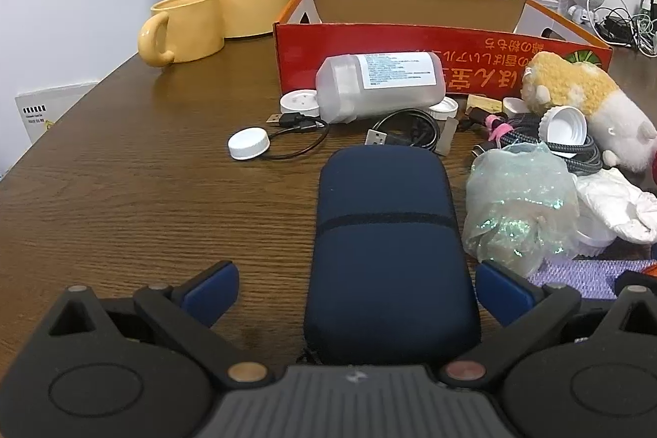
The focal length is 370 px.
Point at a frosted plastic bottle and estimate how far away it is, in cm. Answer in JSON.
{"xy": [380, 86], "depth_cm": 24.5}
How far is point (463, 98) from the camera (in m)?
0.33
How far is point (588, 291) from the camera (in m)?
0.16
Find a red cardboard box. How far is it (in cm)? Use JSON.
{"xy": [468, 55], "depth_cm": 30.4}
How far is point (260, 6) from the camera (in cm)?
47.4
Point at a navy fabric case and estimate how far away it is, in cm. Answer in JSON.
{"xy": [385, 238], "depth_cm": 16.6}
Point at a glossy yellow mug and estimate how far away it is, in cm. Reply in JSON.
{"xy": [186, 28], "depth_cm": 40.3}
